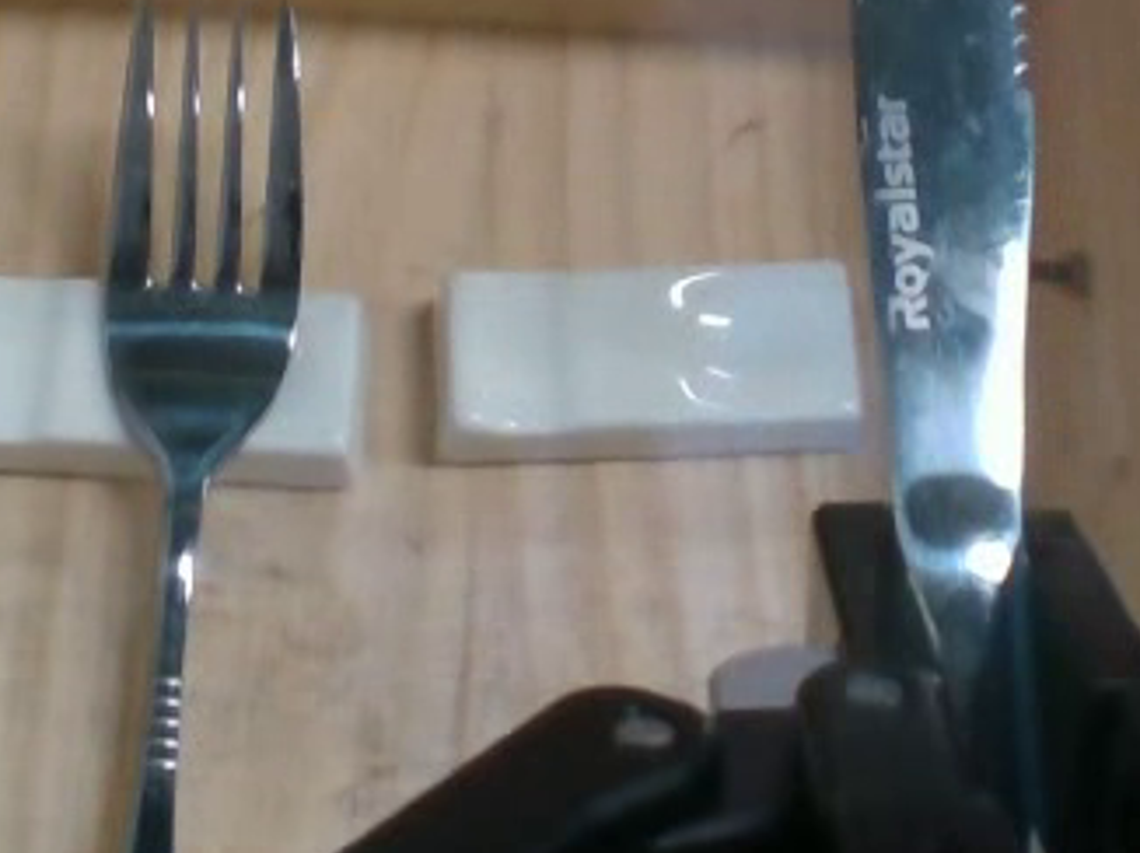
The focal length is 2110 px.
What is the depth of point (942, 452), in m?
0.171
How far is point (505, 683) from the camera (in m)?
0.354
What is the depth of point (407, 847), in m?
0.124
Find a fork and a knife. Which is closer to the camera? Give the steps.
Fork: at (197, 361), depth ≈ 34.6 cm
Knife: at (921, 117), depth ≈ 17.9 cm
Depths: 17.9 < 34.6
Answer: knife
